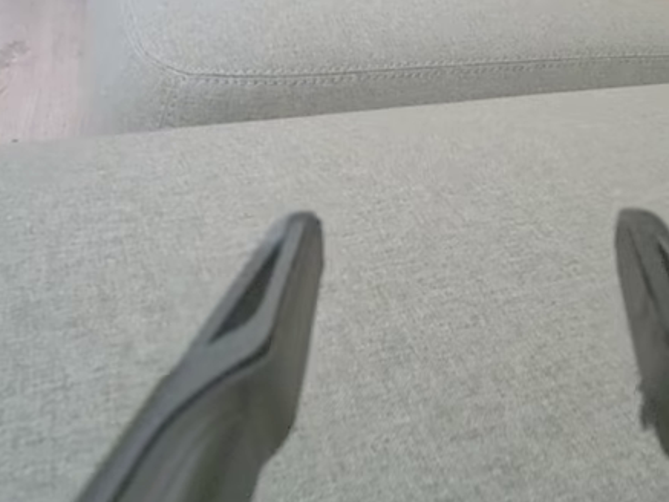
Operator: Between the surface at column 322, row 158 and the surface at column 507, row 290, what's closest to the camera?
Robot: The surface at column 507, row 290.
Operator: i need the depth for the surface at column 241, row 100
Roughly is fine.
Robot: Roughly 494 millimeters.
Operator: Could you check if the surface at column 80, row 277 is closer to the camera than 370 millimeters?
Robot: Yes.
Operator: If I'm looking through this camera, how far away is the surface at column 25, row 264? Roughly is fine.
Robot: Roughly 235 millimeters.
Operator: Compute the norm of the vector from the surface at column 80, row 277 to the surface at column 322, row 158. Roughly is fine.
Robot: Roughly 105 millimeters.
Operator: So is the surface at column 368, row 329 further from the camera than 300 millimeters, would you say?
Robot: No.
